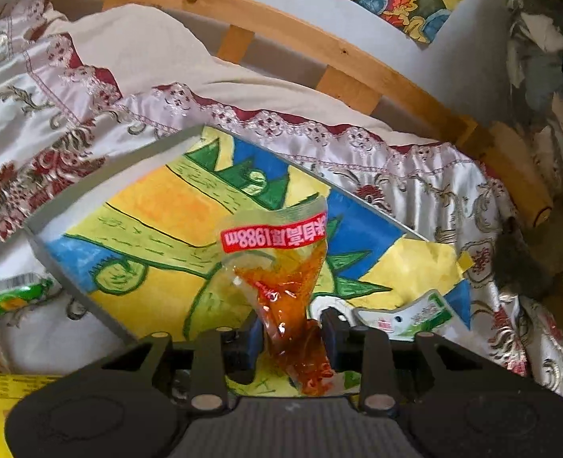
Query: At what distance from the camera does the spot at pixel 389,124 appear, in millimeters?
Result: 538 mm.
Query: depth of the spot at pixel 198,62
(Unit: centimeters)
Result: 39.9 cm.
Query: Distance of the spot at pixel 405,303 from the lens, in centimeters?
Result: 27.2 cm.
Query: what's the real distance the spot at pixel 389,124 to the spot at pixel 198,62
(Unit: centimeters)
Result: 37.5 cm.
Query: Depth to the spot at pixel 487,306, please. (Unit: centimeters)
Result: 26.5 cm.
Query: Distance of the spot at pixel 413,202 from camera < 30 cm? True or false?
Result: False.
